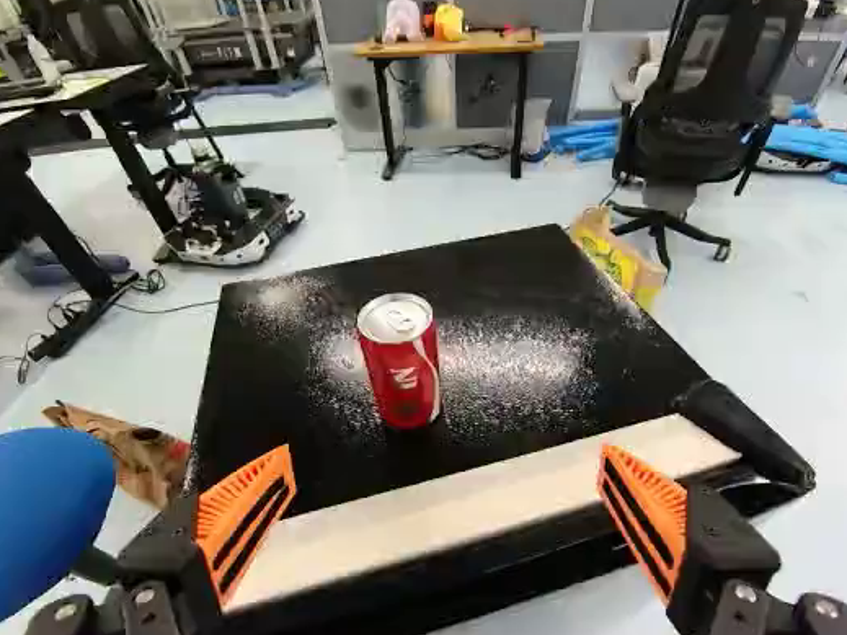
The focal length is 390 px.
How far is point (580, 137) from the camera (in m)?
2.651
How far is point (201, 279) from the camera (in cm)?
194.0
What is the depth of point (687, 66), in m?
1.389
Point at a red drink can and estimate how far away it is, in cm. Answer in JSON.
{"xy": [395, 322], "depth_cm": 27.4}
